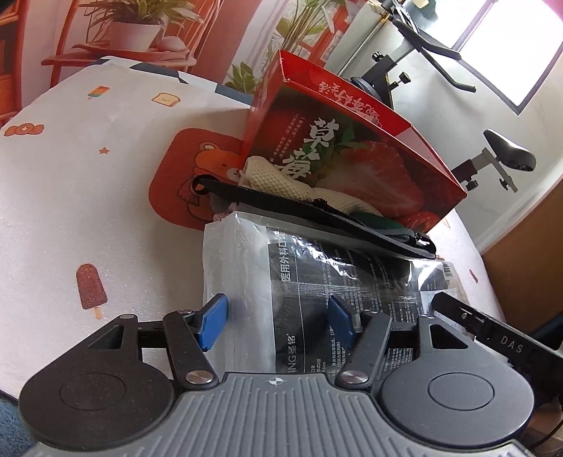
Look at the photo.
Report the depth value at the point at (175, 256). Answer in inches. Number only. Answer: 8.1
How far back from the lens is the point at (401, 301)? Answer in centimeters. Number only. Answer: 18.6
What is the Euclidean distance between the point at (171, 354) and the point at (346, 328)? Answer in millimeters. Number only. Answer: 72
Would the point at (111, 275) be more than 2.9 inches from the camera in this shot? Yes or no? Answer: yes
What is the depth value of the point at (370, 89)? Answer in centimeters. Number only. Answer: 100.0
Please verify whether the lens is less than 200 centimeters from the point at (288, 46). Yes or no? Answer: yes
